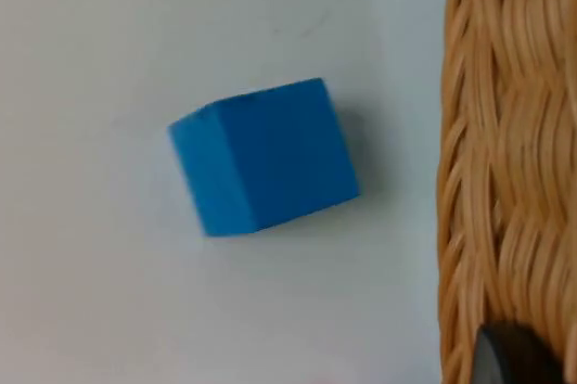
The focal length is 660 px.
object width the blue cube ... 7.1 centimeters
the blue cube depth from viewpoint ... 25.5 centimeters
